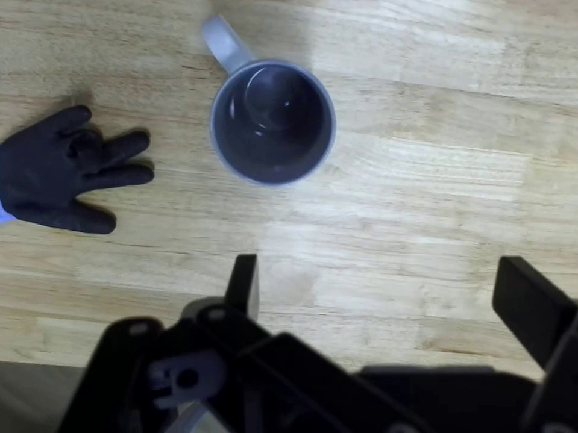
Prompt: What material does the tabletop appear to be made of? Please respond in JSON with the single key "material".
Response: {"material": "wood"}

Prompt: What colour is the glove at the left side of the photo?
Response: Black

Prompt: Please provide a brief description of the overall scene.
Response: The photo looks down on a light surface on which an upright, empty-looking mug stands. A gloved hand with its fingers spread enters from the left. Parts of a dark gripper occupy the lower portion of the view.

Prompt: Between the mug at [272, 123] and point [434, 234], how much farther out is the latter? In cm, please. Digits only.
Response: 6.7

Prompt: Give me the range from the camera to point [369, 35]. In cm, please. Digits only.
Response: 38.7

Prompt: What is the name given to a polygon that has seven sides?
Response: A polygon with seven sides is called a heptagon.

